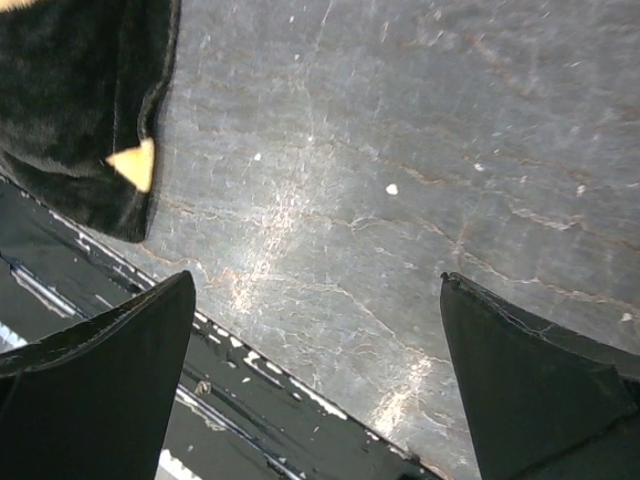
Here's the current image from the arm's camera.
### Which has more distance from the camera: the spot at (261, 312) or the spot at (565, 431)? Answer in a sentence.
I think the spot at (261, 312).

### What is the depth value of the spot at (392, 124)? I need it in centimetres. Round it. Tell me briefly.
Depth: 28 cm.

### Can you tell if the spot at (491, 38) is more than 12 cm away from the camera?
yep

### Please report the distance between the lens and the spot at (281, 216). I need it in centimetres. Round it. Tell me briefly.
Roughly 30 cm from the viewpoint.

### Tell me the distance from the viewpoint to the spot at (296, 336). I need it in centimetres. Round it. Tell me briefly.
Estimated at 31 cm.

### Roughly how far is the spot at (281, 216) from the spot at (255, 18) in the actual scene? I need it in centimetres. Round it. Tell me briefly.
Best guess: 14 cm.

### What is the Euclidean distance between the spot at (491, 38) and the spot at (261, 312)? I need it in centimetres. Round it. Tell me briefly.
roughly 24 cm

